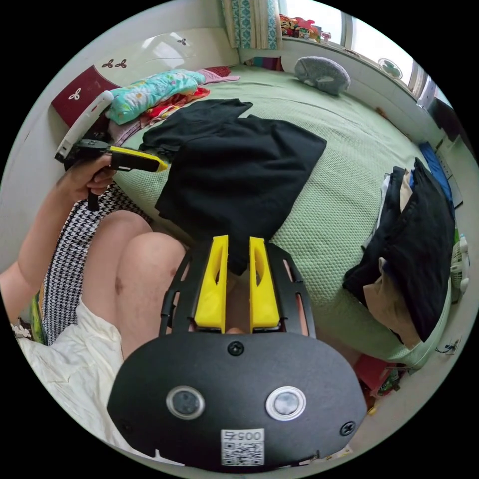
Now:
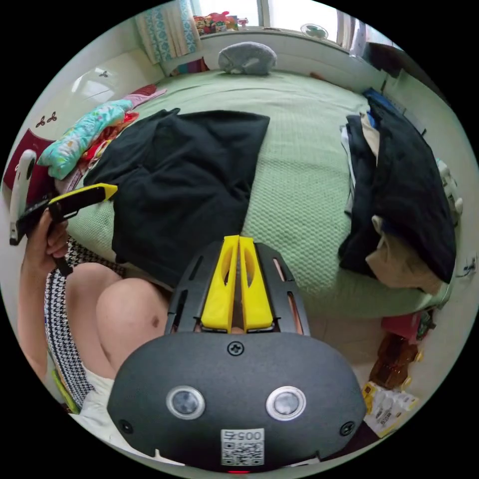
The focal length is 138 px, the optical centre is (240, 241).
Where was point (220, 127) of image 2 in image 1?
[284, 136]
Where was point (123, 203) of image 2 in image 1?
[182, 168]
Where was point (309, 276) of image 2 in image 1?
[317, 284]
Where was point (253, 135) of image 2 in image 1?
[310, 154]
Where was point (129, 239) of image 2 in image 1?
[178, 201]
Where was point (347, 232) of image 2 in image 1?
[357, 263]
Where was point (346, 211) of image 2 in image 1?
[362, 246]
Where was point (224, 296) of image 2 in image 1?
moved
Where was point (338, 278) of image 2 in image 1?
[337, 294]
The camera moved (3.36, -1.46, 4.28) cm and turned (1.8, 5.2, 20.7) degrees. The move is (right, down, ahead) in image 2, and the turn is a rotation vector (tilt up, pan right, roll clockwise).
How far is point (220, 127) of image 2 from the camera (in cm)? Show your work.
Same point in image 1: (284, 136)
Lens distortion: too large to triangulate
Estimated depth ≈ 22.2 cm
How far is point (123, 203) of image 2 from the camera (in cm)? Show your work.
Same point in image 1: (182, 168)
Lens distortion: too large to triangulate
Estimated depth ≈ 21.5 cm
